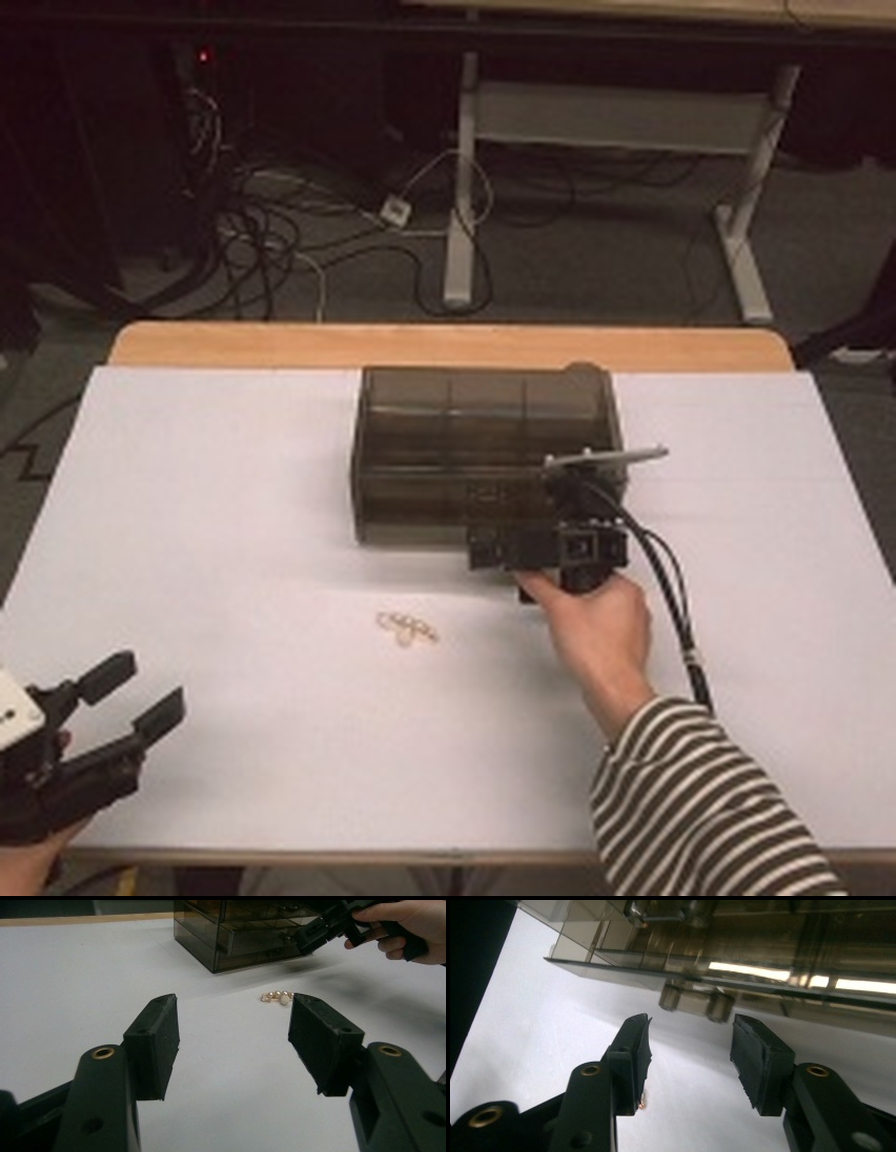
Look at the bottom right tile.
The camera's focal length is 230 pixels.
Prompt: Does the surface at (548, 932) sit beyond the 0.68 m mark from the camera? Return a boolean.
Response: false

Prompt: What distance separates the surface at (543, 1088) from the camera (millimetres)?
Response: Approximately 234 mm.

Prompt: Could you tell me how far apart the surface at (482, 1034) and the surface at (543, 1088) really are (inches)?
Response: About 7.6 in, straight-line.

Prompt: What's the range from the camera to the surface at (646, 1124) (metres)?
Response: That's 0.160 m.

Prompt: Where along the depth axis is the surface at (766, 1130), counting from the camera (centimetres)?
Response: Close to 12.0 cm.

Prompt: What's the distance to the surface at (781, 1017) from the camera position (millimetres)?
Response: The camera is 117 mm from the surface at (781, 1017).

